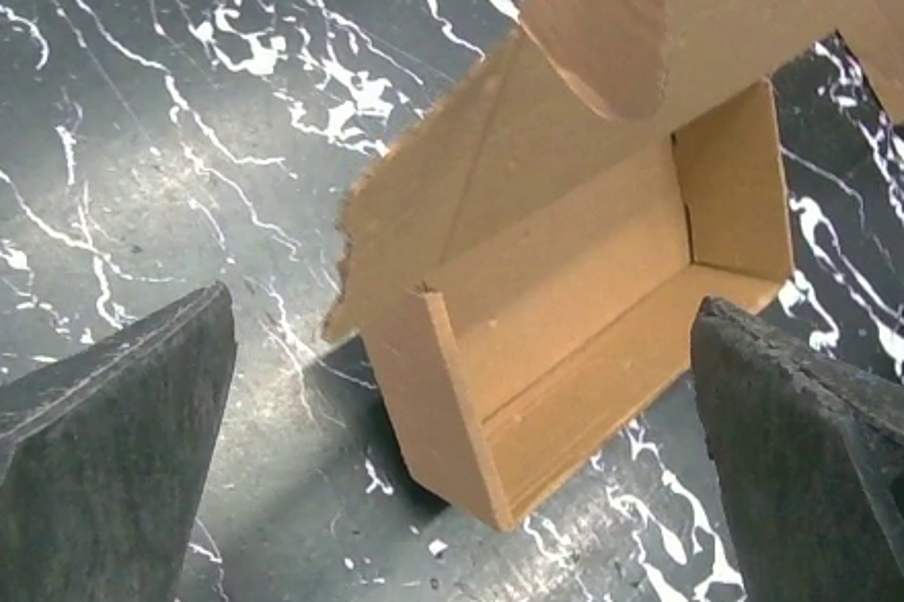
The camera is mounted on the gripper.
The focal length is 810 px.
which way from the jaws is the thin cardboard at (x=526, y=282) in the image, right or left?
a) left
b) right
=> b) right
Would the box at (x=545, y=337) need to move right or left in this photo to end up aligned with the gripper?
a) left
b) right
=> a) left
